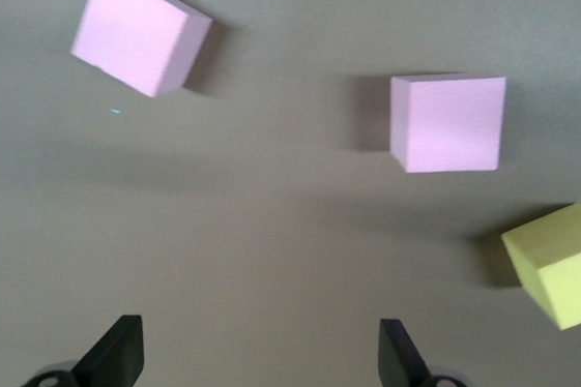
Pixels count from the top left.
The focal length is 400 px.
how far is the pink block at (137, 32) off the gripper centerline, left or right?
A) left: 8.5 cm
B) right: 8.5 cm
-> A
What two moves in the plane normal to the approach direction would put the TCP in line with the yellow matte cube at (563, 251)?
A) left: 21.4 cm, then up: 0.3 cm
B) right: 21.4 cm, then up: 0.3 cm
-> B
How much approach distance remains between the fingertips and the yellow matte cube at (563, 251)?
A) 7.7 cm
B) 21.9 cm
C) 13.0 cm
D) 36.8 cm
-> C
